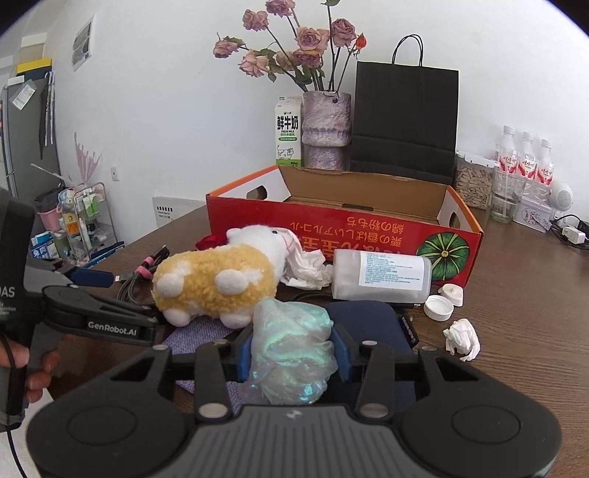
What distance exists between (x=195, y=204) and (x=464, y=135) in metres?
1.03

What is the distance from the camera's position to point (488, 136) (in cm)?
52.9

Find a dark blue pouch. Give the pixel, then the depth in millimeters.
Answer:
[371, 320], 190 millimeters

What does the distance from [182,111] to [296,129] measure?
57.5cm

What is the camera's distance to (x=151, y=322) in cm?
16.5

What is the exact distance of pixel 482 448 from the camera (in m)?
0.04

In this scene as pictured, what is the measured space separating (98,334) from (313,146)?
0.66 metres

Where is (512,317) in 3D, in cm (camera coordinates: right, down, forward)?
(23.4, 5.6, 22.2)

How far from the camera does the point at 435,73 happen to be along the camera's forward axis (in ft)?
1.46

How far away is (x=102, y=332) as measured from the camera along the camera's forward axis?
0.14 m

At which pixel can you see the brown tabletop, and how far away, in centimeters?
(522, 294), 25.4 centimeters

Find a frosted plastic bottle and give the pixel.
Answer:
[380,274]

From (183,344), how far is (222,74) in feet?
3.11

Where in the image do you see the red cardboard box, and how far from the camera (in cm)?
(342, 228), 28.6 cm

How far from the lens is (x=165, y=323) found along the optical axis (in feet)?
0.71

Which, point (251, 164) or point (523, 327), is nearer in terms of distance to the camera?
point (523, 327)

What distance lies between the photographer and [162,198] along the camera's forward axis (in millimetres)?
1182

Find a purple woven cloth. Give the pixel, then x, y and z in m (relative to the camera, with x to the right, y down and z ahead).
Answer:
(200, 329), at (-0.080, 0.054, 0.218)

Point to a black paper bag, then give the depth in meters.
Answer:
(404, 121), 0.537 meters

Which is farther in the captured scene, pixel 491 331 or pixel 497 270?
pixel 497 270

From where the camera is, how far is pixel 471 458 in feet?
0.11

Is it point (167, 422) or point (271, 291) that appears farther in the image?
point (271, 291)

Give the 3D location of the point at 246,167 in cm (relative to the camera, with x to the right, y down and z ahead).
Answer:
(-17.1, -34.7, 91.3)
